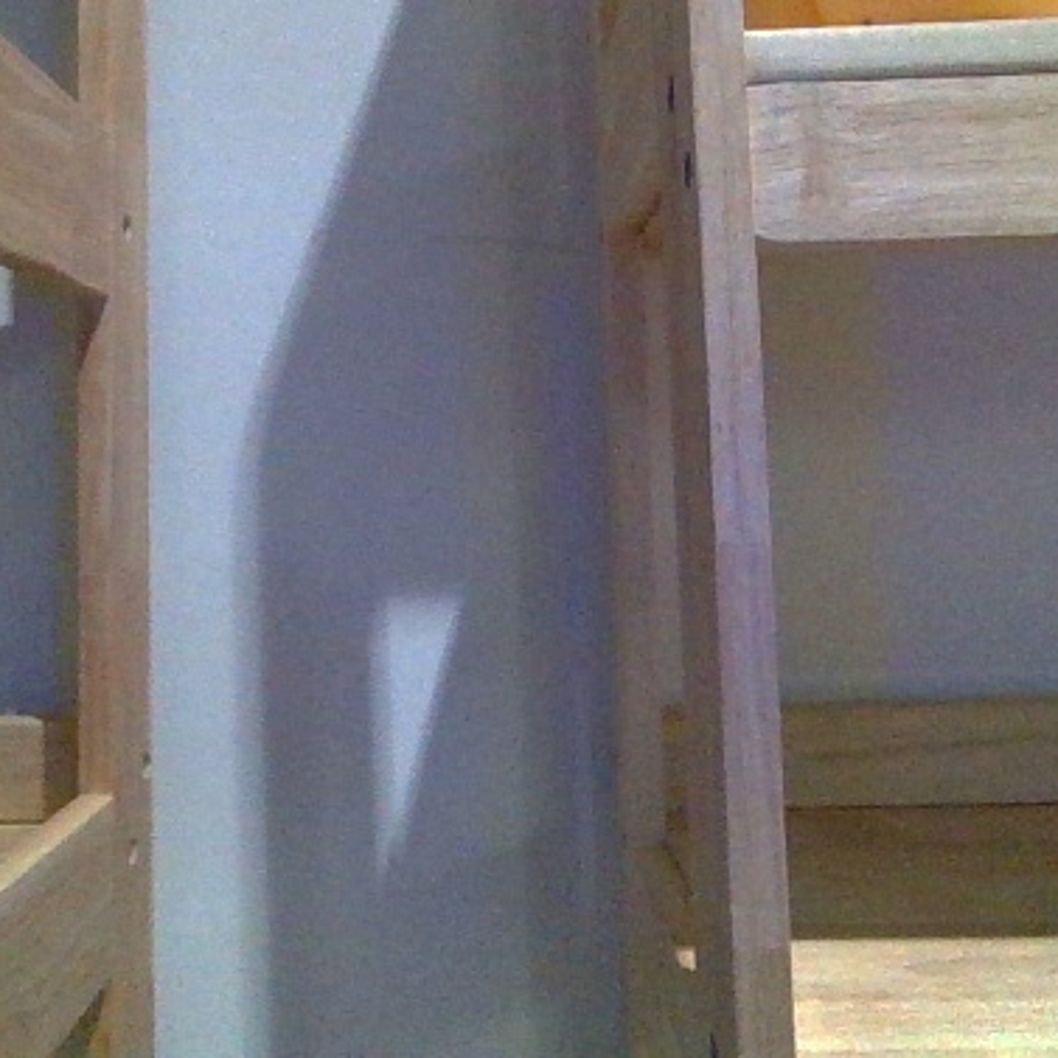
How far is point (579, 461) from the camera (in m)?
0.625
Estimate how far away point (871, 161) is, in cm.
34.9
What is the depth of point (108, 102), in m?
0.604
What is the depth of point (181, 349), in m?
0.684
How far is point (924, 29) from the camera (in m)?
0.367
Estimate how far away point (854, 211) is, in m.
0.352
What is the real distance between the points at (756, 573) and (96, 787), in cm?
38.1
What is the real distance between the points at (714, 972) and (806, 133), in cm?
27.3
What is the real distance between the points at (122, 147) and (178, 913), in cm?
43.1
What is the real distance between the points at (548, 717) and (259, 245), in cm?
32.6
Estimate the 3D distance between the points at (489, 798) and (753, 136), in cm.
46.4
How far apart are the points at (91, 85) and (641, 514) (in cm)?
37.9
